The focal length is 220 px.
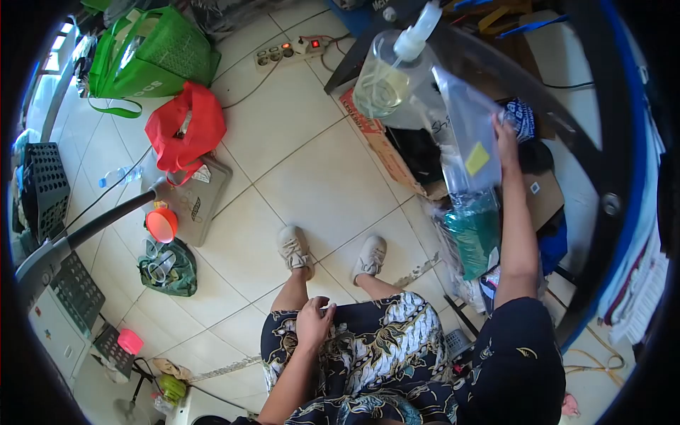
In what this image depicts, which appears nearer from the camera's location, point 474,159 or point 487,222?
point 474,159

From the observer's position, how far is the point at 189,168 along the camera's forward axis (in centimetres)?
58.5

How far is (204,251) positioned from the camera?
762 mm

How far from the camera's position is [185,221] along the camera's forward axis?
659 mm

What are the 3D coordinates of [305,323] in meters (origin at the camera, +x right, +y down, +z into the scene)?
(-0.077, 0.251, 0.400)

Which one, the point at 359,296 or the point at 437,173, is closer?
the point at 437,173

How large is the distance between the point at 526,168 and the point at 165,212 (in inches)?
51.14

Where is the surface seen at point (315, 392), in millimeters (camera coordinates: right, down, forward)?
(-53, 377, 309)

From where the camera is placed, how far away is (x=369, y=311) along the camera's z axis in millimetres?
486

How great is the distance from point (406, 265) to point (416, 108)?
0.704 meters

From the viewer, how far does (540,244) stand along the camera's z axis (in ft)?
1.687

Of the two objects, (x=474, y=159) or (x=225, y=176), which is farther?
(x=225, y=176)

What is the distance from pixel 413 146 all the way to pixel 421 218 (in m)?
0.375

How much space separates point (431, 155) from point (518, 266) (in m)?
0.418

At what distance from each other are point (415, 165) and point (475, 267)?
0.415m

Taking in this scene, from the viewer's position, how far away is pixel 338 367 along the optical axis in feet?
1.218

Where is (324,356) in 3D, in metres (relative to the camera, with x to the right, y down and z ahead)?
(-0.041, 0.345, 0.400)

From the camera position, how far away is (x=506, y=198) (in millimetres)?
324

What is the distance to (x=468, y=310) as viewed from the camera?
0.899 meters

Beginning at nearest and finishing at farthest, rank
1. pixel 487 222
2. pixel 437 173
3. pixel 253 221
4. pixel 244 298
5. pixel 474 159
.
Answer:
pixel 474 159, pixel 487 222, pixel 437 173, pixel 253 221, pixel 244 298

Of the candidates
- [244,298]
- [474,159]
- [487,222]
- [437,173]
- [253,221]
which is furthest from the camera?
[244,298]

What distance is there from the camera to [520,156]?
600 mm

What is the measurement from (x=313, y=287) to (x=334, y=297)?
118 millimetres
